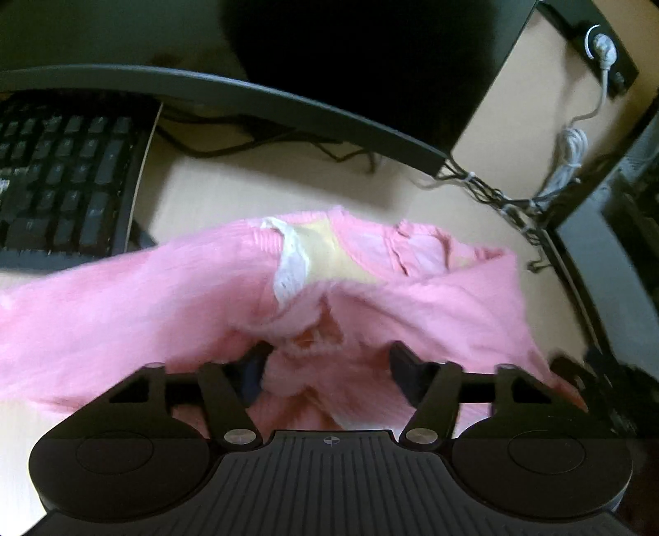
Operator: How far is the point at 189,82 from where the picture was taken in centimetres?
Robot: ~12.5 cm.
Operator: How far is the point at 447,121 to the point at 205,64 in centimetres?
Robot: ~13.8 cm.
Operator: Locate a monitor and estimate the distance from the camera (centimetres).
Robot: 288,95, 13.9 cm
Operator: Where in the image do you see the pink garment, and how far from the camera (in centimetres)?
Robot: 165,305, 13.3 cm
